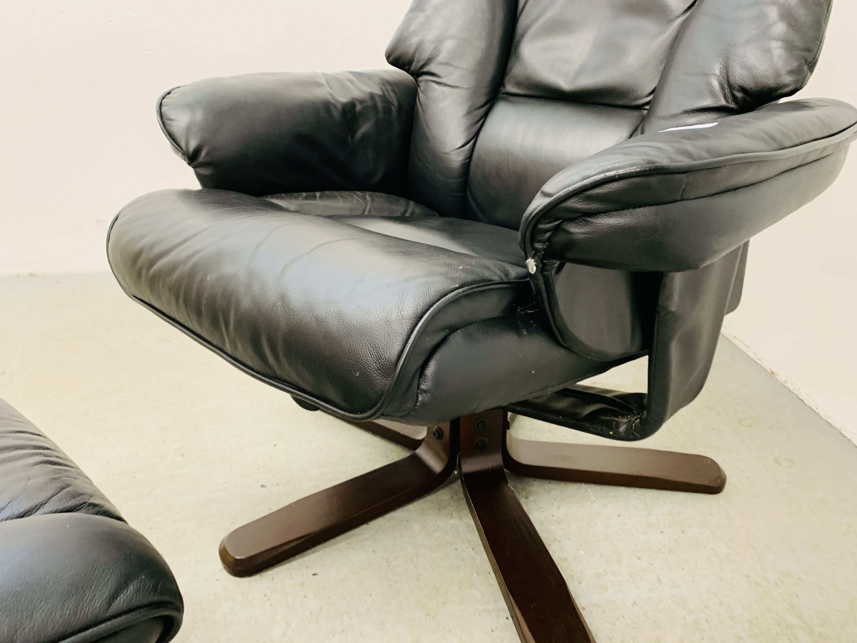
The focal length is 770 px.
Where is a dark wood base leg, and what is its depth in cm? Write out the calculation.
Location: (340, 507)
Edges: (224, 563), (457, 450)
Apparent size = √((457 − 224)² + (563 − 450)²) = 259 px
Actual size ≈ 34.8 cm
Distance from the camera = focal length × actual size ÷ apparent size = 770 × 34.8 ÷ 259 = 103.5 cm
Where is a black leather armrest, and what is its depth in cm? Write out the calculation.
Location: (294, 130)
Edges: (163, 128), (410, 130)
Apparent size = √((410 − 163)² + (130 − 128)²) = 247 px
Actual size ≈ 36.2 cm
Distance from the camera = focal length × actual size ÷ apparent size = 770 × 36.2 ÷ 247 = 112.9 cm
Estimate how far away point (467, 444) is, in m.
1.08
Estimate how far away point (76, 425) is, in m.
1.27
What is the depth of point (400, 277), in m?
0.70
